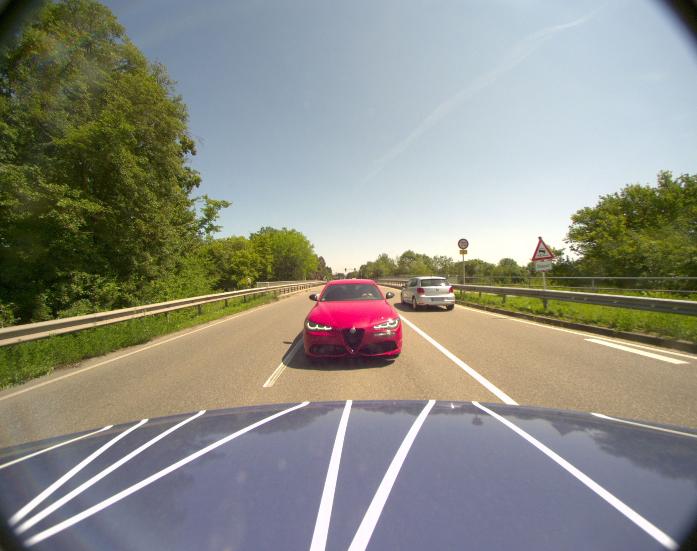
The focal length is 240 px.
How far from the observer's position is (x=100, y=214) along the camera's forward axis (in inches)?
279

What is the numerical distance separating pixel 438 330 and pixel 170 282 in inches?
523

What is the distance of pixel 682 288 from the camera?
1402cm

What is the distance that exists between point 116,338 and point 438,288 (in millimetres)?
9113

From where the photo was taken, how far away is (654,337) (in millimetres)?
5228

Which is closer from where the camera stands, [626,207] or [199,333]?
[199,333]

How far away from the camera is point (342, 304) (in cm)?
666

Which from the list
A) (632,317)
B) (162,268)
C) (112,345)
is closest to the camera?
(112,345)

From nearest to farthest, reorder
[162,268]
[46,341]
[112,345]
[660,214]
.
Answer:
1. [46,341]
2. [112,345]
3. [162,268]
4. [660,214]

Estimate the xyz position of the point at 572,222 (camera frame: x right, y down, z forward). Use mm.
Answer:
(22051, -5447, 24187)

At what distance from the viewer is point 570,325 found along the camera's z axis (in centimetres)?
665

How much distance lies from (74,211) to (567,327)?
1361 cm

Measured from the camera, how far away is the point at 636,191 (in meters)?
20.6

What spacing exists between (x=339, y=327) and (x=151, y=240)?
35.8ft

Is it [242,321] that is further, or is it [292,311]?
[292,311]

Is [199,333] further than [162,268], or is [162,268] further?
[162,268]

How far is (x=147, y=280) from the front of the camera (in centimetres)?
1049

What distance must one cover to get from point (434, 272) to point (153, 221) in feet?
244

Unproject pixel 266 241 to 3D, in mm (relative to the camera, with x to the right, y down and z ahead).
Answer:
(-18454, -8149, 53921)

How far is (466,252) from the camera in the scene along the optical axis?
521 inches

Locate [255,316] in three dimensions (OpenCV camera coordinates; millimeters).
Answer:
(-4175, 1674, 10779)

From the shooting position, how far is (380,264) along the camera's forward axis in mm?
70996

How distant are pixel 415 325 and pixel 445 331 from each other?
1172 mm
